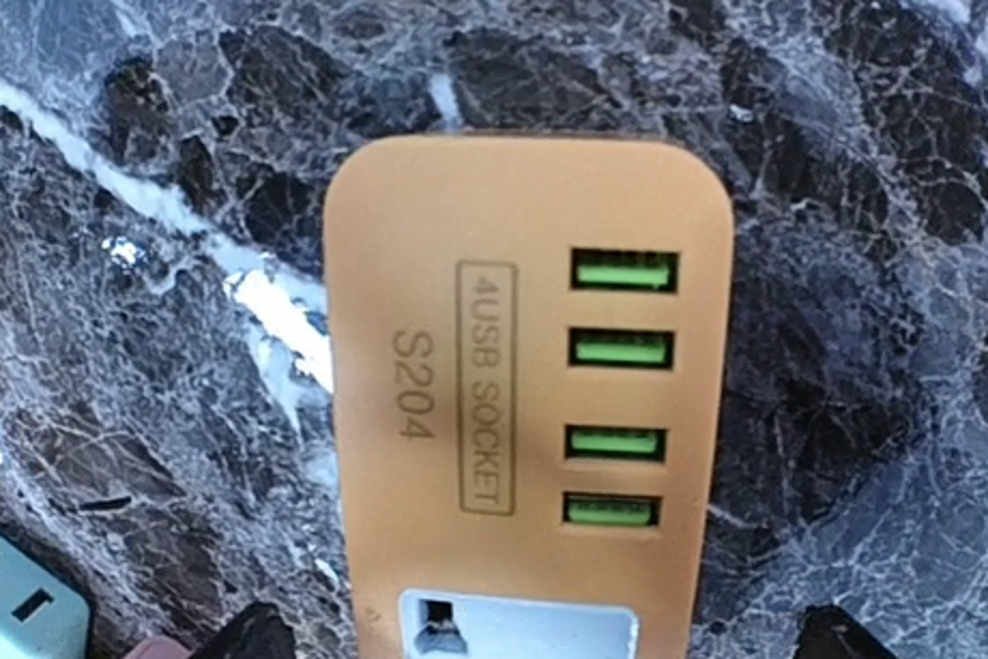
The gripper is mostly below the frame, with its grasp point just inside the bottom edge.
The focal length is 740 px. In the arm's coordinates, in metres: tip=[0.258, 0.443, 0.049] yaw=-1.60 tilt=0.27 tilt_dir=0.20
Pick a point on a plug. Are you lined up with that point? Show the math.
Plug: pixel (3, 627)
Going straight down, the gripper lands at: (548, 640)
Offset right in the image ≈ -0.121 m
Offset up in the image ≈ -0.029 m
Image right, in the arm's axes = (cos(yaw), sin(yaw)) = (cos(-1.60), sin(-1.60)) = (-0.029, -1.000)
Image up, in the arm's axes = (-sin(yaw), cos(yaw)) = (1.000, -0.029)
Move = offset right · image right + offset up · image up = -0.121 · (-0.029, -1.000) + (-0.029) · (1.000, -0.029) = (-0.025, 0.122) m
Goal = tip + move = (0.258, 0.443) + (-0.025, 0.122) = (0.233, 0.565) m
Distance to move = √((-0.025)² + 0.122²) = 0.125 m
Lined up (within 0.02 m)? 0.125 ≥ 0.02, so no
